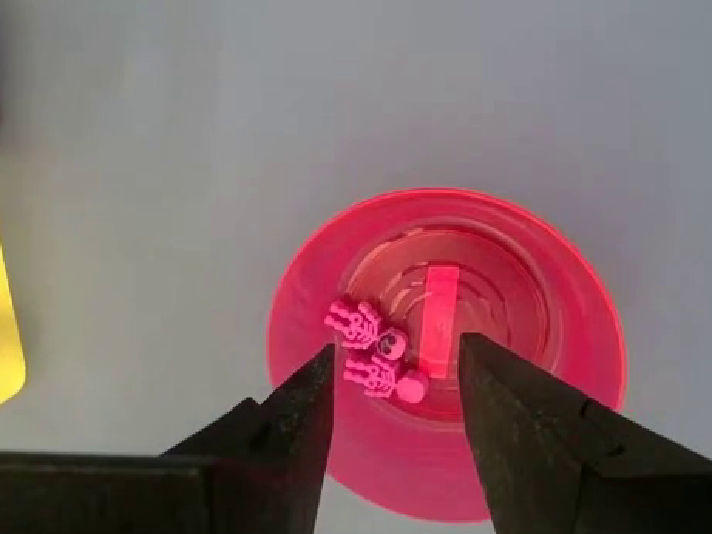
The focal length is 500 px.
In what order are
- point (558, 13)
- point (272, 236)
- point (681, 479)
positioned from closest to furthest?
point (681, 479)
point (558, 13)
point (272, 236)

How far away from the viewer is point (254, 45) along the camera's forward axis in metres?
0.207

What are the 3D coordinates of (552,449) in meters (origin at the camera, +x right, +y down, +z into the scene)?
(0.026, 0.024, 0.066)

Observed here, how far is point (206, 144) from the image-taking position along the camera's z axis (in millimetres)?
220

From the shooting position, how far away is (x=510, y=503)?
7.9 centimetres

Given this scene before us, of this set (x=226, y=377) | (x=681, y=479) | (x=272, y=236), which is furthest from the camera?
(x=226, y=377)

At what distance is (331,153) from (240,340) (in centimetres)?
9.8

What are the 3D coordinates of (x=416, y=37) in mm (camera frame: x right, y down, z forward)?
(23, -87, 191)

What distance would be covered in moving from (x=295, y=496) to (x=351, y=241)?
0.129 metres

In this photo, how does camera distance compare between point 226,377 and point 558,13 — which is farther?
point 226,377

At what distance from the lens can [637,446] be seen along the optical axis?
0.061 m

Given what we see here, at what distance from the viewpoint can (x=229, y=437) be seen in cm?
6.1

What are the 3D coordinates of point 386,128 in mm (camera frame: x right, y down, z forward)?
(12, -55, 201)

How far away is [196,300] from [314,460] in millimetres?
175

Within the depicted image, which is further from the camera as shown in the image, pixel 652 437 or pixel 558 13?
pixel 558 13

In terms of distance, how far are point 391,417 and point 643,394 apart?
0.328ft

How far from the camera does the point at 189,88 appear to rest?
217 millimetres

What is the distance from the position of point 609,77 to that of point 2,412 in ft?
1.166

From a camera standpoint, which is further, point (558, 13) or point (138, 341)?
point (138, 341)

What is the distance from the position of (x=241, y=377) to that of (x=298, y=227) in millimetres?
81

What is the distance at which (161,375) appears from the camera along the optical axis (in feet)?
0.830

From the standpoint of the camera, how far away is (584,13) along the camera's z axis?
0.177 m

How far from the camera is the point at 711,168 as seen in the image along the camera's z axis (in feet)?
0.582
